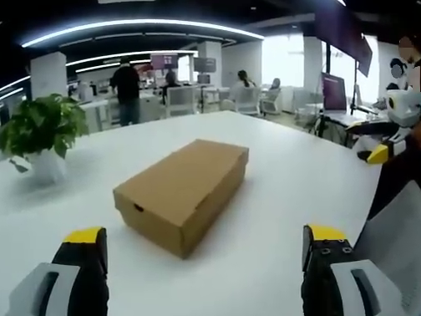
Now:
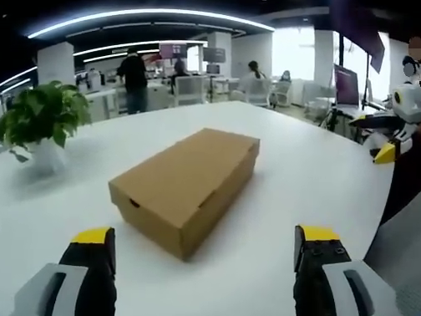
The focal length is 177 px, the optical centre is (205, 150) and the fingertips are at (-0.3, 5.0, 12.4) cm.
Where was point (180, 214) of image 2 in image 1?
[179, 215]
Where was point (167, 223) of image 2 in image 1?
[168, 223]
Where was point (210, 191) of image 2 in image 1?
[204, 195]
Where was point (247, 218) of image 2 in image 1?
[239, 220]
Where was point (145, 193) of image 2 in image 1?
[147, 198]
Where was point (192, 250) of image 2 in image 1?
[190, 249]
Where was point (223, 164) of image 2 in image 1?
[215, 172]
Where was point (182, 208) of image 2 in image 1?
[180, 211]
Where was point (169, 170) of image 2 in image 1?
[166, 178]
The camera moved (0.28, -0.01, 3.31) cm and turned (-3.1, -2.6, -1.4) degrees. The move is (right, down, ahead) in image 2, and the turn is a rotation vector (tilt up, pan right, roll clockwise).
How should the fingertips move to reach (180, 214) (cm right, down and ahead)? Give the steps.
Match in image 1: (179, 215)
Lens distortion: too large to triangulate
Estimated depth ≈ 20.0 cm
Right of the camera ≈ -3.0 cm
Down from the camera ≈ 7.6 cm
From the fingertips = (right, down, depth) - fingertips = (-3.0, 7.6, 20.0) - (-0.3, 5.0, 12.4) = (-2.7, 2.6, 7.6) cm
Would closing now pinch that exact spot? no
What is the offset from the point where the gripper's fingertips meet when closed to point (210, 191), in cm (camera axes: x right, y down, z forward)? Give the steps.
Match in image 1: (204, 195)
Lens distortion: small
Corrected for the turn = (204, 195) rotated by (3.1, 2.6, 1.4) degrees = (211, 185)
Shift in y = 185 - 191 = -6 px, too small to triangulate
Estimated depth ≈ 24.0 cm
Right of the camera = (x - centre x) * depth / focal length = (210 - 205) * 24.0 / 177 = 0.7 cm
Down from the camera = (y - centre y) * depth / focal length = (191 - 150) * 24.0 / 177 = 5.6 cm
From the fingertips = (right, down, depth) - fingertips = (0.7, 5.6, 24.0) - (-0.3, 5.0, 12.4) = (1.0, 0.6, 11.6) cm
Would closing now pinch that exact spot? no
